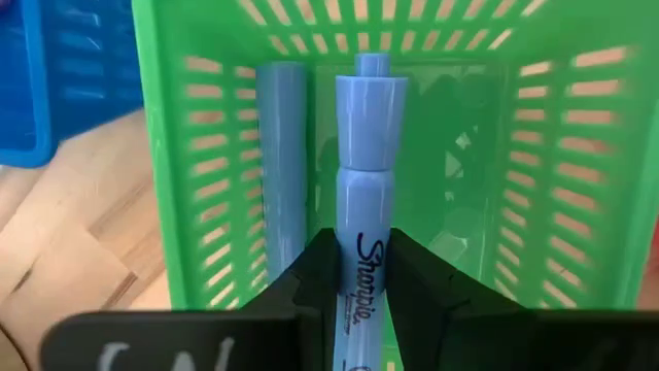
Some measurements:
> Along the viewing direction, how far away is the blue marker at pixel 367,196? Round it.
0.09 m.
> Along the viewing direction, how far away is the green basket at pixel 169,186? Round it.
0.08 m.
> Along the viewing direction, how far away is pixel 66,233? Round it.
0.16 m.
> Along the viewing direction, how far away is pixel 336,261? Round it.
0.09 m.
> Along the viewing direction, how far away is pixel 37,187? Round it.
0.15 m.
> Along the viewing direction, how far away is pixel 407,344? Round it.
0.08 m.
